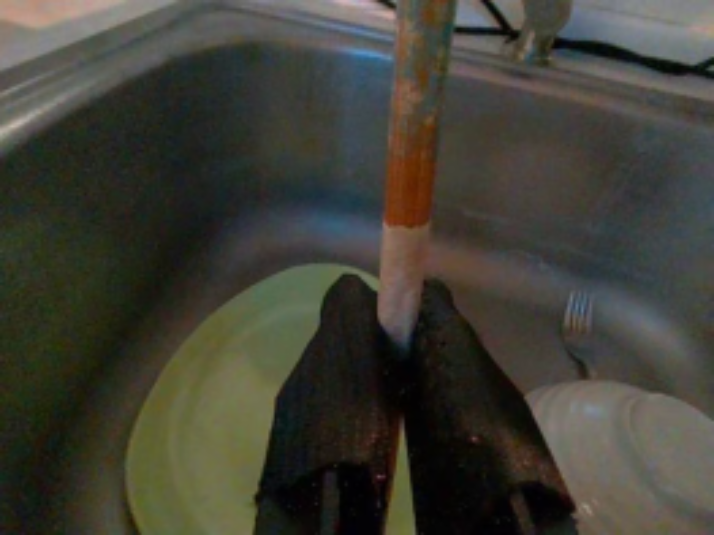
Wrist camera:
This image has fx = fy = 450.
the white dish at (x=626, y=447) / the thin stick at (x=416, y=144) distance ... 27.1 centimeters
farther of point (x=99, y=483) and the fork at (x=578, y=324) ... the fork at (x=578, y=324)
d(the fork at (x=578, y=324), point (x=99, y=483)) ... 37.5 centimeters
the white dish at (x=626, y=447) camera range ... 25.8 centimeters
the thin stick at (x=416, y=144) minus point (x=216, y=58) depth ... -22.4 centimeters
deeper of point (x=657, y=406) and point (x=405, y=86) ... point (x=657, y=406)
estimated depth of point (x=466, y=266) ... 41.0 centimeters
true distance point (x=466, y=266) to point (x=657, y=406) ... 18.1 centimeters
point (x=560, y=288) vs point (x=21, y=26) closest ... point (x=21, y=26)
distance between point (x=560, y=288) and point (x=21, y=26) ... 43.7 centimeters
